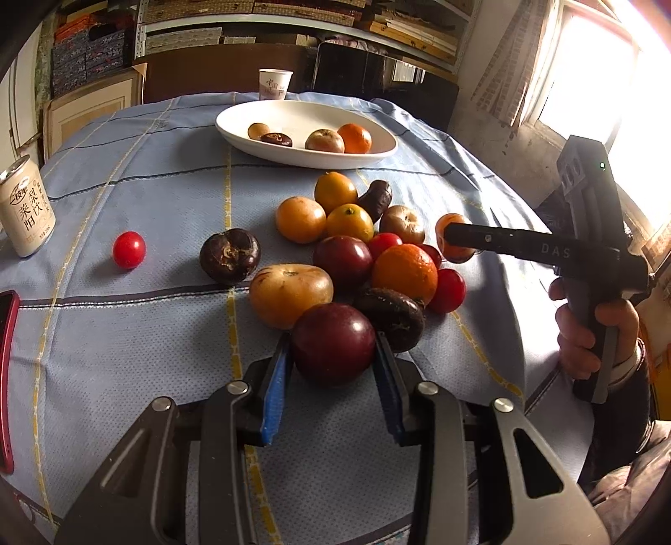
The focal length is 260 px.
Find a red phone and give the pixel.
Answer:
(2,377)

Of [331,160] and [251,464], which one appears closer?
[251,464]

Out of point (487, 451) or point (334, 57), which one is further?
point (334, 57)

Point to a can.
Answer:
(26, 208)

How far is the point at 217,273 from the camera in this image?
0.493 feet

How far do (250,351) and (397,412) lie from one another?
9.4cm

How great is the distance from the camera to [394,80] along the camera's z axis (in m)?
1.12

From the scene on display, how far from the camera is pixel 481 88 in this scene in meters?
1.10

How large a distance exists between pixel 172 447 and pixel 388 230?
0.20m

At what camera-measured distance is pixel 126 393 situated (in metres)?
0.10

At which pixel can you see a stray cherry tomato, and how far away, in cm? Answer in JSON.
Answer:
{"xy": [129, 250], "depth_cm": 13.9}

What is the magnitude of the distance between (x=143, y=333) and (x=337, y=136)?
26.7cm

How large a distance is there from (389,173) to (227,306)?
27.8cm

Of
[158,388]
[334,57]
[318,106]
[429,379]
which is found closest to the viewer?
[158,388]

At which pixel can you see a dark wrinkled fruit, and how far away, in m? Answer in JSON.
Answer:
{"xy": [390, 317], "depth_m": 0.130}

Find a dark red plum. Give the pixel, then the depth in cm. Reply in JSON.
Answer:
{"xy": [334, 342], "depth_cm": 10.4}

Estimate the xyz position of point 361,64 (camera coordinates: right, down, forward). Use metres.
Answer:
(0.156, -1.106, 1.004)

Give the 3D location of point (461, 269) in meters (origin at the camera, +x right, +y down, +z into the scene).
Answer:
(0.125, -0.006, 0.226)

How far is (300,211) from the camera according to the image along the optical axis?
0.18 metres

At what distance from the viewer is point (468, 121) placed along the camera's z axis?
4.336ft

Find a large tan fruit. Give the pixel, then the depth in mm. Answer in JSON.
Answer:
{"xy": [290, 294], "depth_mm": 131}

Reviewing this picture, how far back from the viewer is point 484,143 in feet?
4.25

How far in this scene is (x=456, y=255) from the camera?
193 millimetres
